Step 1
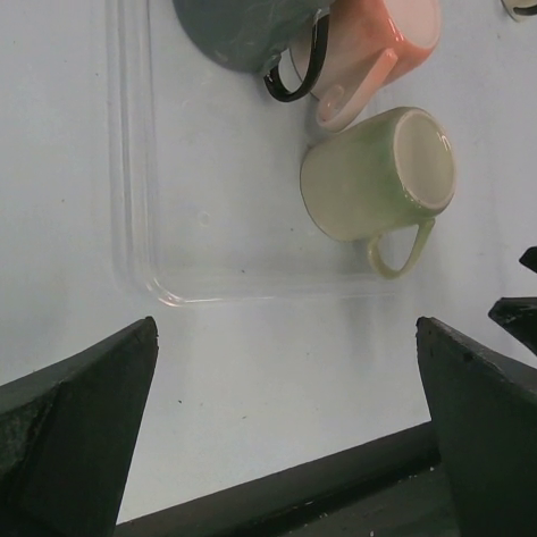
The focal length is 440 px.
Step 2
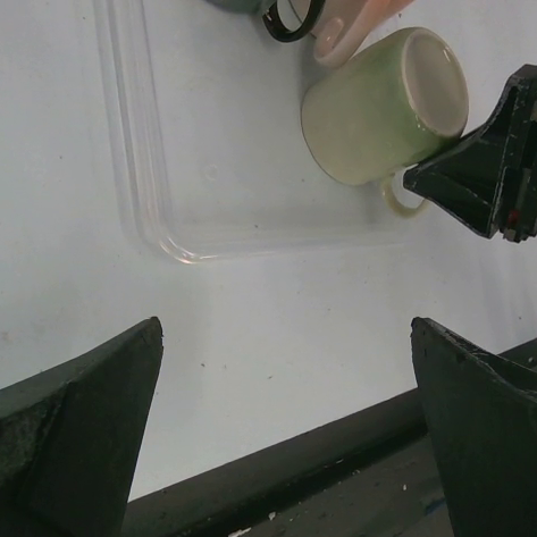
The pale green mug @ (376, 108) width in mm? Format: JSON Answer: {"estimate_mm": 118}
